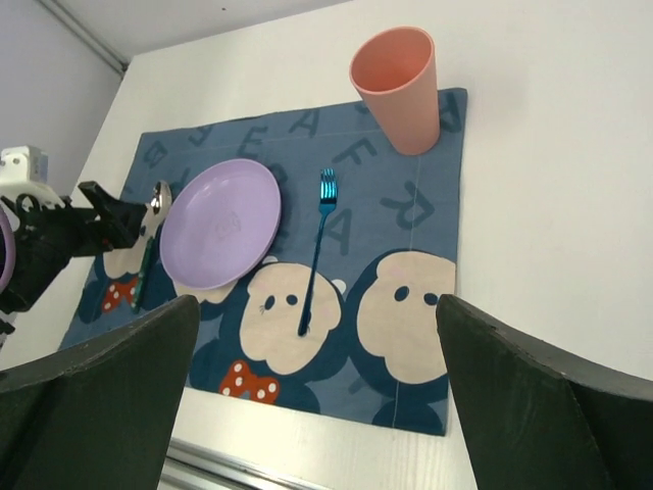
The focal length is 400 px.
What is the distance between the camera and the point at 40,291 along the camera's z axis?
0.446m

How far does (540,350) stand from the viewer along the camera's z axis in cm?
9.3

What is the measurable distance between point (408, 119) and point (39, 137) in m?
0.757

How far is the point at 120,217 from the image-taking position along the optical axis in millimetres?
524

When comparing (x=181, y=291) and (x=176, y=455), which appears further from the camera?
(x=181, y=291)

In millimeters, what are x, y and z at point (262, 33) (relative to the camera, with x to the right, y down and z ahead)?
(-117, -395, 728)

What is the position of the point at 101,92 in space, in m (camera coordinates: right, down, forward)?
(-0.511, -0.354, 0.898)

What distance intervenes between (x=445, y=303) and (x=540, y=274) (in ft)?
0.971

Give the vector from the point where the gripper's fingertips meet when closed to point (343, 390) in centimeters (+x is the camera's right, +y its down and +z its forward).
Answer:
(2.2, 12.9, 26.9)

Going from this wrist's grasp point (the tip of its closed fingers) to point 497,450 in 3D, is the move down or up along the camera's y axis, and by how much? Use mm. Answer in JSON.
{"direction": "down", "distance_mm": 31}

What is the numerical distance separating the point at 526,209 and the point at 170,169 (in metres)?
0.548

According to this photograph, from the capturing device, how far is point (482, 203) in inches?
17.25

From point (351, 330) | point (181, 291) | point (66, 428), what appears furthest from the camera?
point (181, 291)

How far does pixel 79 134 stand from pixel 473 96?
2.646 ft

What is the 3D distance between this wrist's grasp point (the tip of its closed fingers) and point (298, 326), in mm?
329

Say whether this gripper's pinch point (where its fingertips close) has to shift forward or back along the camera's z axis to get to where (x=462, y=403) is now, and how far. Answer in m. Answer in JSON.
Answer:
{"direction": "back", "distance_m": 0.026}

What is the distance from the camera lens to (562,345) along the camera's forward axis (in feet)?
1.171

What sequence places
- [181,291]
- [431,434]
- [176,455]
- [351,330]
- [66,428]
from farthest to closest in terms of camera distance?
1. [181,291]
2. [176,455]
3. [351,330]
4. [431,434]
5. [66,428]

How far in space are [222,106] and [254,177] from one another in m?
0.199

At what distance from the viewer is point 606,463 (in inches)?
2.47

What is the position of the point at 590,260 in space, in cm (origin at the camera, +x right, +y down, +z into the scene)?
(24.9, 1.2, 37.4)

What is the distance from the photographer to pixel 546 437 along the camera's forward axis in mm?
78

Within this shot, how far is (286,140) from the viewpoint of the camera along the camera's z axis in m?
0.594

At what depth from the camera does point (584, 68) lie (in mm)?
452

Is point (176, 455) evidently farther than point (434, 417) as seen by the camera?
Yes

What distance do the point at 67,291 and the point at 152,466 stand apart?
2.220ft

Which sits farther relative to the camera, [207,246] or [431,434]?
[207,246]
